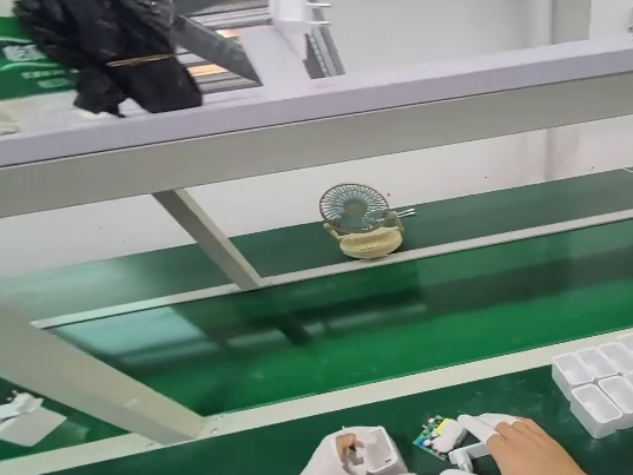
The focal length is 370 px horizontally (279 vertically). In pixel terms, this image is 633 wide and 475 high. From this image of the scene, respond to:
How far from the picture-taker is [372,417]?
461 millimetres

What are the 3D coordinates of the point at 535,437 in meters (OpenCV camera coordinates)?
(0.208, 0.268, 0.291)

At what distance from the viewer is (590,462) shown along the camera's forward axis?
0.282 meters

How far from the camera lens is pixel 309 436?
47.0 cm

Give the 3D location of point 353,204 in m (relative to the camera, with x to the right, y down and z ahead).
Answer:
(0.085, -0.096, 0.895)

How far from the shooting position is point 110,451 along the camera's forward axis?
1.848 feet

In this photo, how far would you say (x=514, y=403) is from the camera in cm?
38.5

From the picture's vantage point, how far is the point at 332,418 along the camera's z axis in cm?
49.3

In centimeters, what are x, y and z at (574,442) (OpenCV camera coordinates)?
(27.9, 31.0, 31.2)

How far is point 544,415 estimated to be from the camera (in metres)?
0.350

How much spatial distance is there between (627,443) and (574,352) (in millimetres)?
148

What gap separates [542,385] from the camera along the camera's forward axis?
39.0 centimetres

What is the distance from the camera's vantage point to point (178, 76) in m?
0.376
